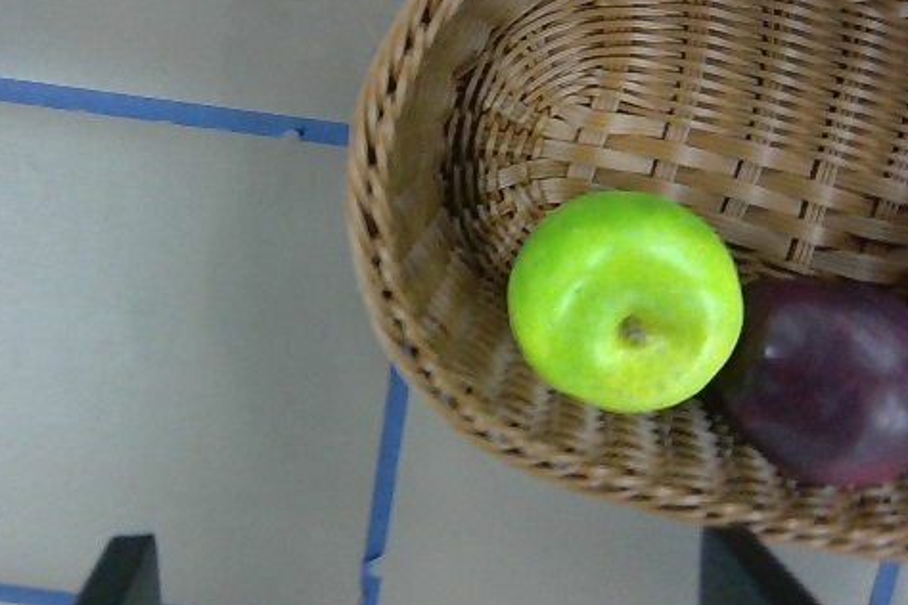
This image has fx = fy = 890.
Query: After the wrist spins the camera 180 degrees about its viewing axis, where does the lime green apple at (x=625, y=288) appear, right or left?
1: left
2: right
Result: 1: left
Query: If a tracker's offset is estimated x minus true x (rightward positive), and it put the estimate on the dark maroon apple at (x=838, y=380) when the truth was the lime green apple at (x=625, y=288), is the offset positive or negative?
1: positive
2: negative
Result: 1: positive
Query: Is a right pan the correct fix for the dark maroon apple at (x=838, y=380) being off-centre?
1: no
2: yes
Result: 2: yes
